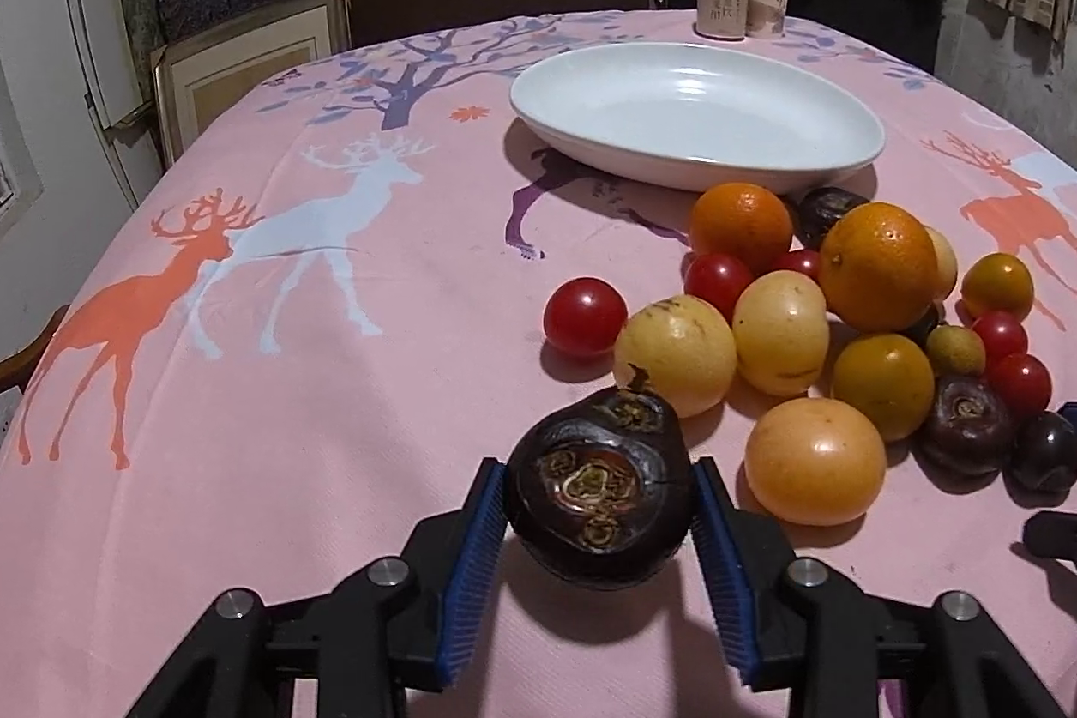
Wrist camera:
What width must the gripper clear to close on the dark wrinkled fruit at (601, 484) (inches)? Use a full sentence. For the dark wrinkled fruit at (601, 484), the width is 1.6 in.
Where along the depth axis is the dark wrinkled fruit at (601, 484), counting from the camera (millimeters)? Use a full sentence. Relative to the camera, the dark wrinkled fruit at (601, 484) sits at a depth of 108 mm.
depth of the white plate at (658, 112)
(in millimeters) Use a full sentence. The z-distance from the camera to the white plate at (658, 112) is 362 mm.
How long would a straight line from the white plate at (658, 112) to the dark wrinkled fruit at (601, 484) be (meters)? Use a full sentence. Between the white plate at (658, 112) and the dark wrinkled fruit at (601, 484), the distance is 0.326 m.
